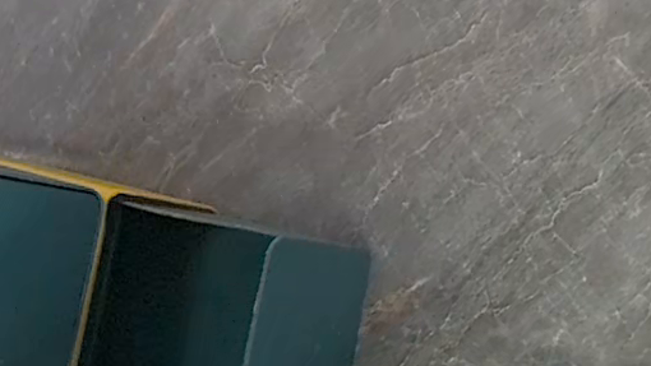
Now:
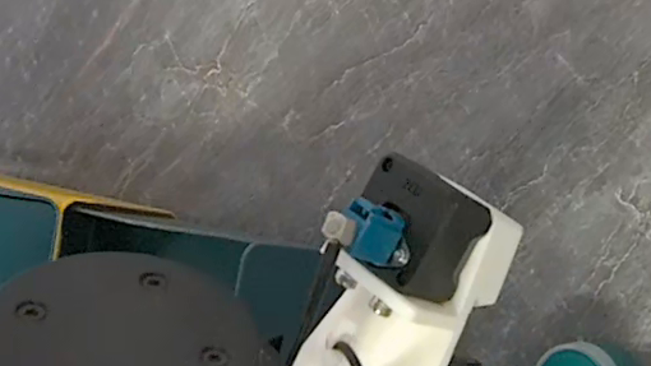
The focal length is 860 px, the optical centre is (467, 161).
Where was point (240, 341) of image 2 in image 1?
moved
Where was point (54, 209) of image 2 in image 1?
[98, 200]
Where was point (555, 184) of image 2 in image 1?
[611, 190]
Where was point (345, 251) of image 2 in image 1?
moved
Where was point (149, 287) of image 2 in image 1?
moved
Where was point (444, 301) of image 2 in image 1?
moved
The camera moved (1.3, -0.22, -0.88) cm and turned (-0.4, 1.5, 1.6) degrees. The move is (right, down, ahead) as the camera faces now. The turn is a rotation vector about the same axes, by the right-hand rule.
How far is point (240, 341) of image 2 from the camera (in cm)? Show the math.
Match in image 1: it moved, so can't triangulate
Depth by eye ≈ 19.1 cm
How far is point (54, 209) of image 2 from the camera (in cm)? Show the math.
Match in image 1: (98, 200)
Lens distortion: small
With the camera's turn undone = (98, 200) rotated by (0.4, -1.5, -1.6) degrees = (72, 205)
Parallax in x = 72 - 54 = 18 px
Pixels from centre = 72 - 467 = -395 px
Depth = (focal length * move right - pixels from centre * move ahead) / parallax = (860 * 1.3 - (-395) * (-0.88)) / 18 = (1118 - 347.6) / 18 = 770.4 / 18 = 42.8 cm
